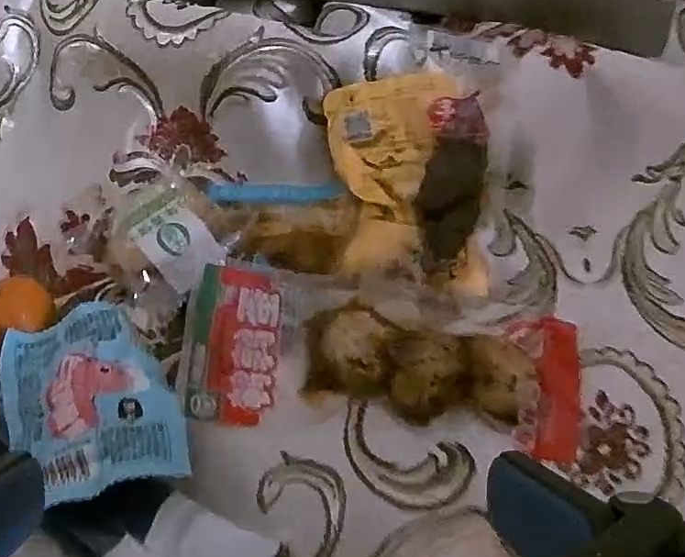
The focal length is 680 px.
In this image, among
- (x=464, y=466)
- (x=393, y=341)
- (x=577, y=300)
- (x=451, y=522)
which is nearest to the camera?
(x=451, y=522)

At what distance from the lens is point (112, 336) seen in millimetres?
245

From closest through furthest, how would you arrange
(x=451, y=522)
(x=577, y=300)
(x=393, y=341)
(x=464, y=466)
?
(x=451, y=522)
(x=464, y=466)
(x=393, y=341)
(x=577, y=300)

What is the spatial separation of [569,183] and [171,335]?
0.197 meters

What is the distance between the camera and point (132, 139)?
327 mm

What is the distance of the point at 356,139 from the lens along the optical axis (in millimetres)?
307

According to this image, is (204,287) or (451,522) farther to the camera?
(204,287)

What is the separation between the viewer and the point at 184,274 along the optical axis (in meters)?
0.272

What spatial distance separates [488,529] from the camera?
19.8 cm

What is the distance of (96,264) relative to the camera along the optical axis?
302 millimetres

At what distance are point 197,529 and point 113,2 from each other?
0.259m

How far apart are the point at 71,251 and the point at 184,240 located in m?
0.073

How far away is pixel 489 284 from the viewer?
0.291m

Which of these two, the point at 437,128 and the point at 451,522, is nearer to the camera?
the point at 451,522

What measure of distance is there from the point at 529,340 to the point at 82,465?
0.549 ft

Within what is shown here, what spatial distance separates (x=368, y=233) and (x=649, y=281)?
0.421ft

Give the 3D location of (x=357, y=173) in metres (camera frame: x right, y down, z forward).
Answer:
(0.007, -0.047, 0.307)

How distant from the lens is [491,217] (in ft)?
1.048

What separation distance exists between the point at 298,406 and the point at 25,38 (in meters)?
0.258

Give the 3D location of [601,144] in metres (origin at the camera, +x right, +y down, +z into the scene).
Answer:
(0.126, -0.064, 0.311)

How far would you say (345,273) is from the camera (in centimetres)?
28.3

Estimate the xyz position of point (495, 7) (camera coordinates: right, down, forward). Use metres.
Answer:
(0.082, -0.139, 0.331)

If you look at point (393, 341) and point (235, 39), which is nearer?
point (393, 341)
